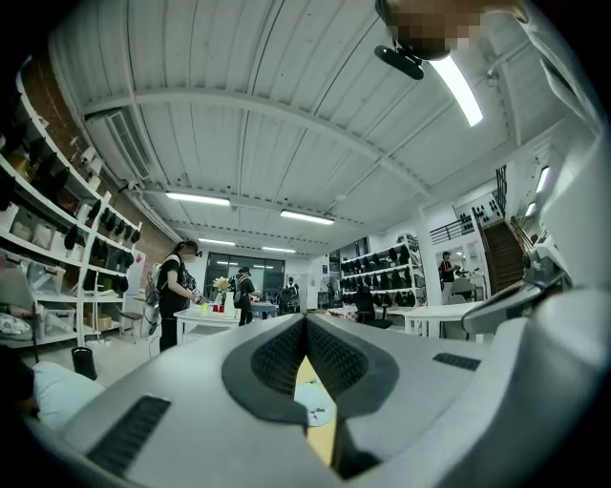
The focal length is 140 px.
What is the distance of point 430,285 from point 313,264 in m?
3.979

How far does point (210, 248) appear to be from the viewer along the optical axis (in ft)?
15.248

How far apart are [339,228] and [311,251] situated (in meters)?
1.429

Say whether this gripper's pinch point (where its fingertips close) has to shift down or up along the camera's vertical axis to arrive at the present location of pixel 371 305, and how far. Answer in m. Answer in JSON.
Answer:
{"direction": "down", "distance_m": 1.172}

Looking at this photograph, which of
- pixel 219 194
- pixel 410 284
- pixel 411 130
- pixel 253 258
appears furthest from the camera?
pixel 253 258

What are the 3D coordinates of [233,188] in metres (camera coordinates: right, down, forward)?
(-1.395, -1.117, 2.586)

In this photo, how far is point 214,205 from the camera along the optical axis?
3081 mm

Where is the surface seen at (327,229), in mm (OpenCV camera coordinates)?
(744, -473, 4418)

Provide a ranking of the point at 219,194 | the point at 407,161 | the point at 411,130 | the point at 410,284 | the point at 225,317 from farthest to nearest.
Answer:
1. the point at 219,194
2. the point at 410,284
3. the point at 407,161
4. the point at 411,130
5. the point at 225,317

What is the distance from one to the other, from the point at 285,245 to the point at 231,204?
9.048 ft

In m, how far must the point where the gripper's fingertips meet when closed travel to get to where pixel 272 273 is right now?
5.336

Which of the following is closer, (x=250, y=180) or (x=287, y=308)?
(x=250, y=180)

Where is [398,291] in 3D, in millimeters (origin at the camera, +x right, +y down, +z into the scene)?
(1765, 876, 2342)

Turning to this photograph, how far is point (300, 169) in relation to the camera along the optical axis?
2.226 metres

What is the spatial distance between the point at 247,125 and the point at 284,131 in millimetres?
472

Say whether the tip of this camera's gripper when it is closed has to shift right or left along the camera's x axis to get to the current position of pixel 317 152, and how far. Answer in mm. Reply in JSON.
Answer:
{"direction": "right", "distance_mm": 190}

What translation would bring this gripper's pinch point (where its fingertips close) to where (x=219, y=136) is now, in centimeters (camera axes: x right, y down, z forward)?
(-117.2, -153.7, 142.7)

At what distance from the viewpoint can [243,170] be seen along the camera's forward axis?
85.78 inches

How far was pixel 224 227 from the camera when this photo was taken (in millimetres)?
4177

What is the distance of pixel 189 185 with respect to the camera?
234.1 centimetres

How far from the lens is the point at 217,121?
1.321 m

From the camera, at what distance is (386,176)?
227.8cm

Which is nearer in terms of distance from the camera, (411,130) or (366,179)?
(411,130)

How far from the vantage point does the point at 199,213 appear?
3378 millimetres

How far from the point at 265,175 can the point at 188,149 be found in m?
1.341

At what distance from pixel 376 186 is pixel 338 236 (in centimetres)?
261.7

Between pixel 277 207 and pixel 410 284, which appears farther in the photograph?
pixel 277 207
